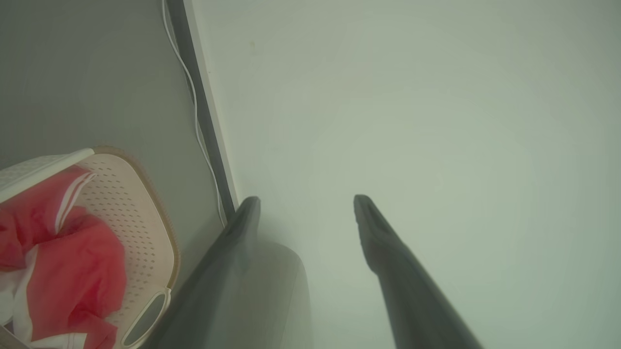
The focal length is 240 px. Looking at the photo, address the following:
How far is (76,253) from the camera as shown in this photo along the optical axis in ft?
1.07

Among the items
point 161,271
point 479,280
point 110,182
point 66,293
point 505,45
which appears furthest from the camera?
point 479,280

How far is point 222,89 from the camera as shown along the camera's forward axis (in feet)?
2.24

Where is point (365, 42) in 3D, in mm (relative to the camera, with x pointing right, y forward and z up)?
(128, 555, 335)

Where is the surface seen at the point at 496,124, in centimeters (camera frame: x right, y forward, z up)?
(47.1, 59.0, 15.1)

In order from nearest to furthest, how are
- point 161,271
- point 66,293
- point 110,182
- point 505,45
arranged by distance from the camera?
point 66,293, point 110,182, point 161,271, point 505,45

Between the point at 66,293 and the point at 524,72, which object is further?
the point at 524,72

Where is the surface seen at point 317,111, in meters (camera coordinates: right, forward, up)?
(0.015, 0.661, 0.203)

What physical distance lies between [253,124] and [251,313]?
526 mm

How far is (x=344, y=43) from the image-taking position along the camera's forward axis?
0.56 meters

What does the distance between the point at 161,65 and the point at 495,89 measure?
32.37 inches

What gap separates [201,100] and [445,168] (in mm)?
741

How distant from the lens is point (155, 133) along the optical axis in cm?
57.4

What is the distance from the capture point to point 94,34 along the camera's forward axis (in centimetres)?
41.5

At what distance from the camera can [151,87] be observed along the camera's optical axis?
21.83 inches

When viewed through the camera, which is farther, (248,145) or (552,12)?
(248,145)

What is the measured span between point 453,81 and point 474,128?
0.14 m

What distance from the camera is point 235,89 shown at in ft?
2.21

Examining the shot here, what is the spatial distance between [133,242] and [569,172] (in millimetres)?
1074

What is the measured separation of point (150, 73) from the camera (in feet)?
1.80

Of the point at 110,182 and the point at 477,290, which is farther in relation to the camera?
the point at 477,290

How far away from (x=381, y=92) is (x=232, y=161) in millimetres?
519

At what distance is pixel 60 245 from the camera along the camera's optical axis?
1.001ft
